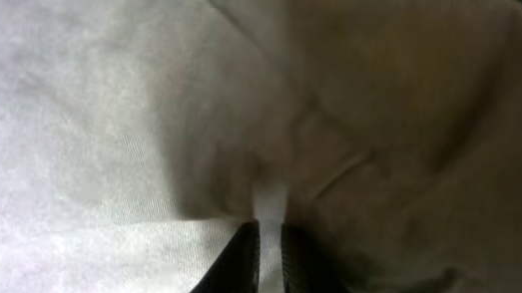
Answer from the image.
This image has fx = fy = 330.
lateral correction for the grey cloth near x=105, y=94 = left
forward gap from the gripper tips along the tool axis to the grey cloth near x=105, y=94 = 0.009 meters
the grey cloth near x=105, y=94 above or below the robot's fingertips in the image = above
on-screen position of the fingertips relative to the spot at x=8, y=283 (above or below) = above
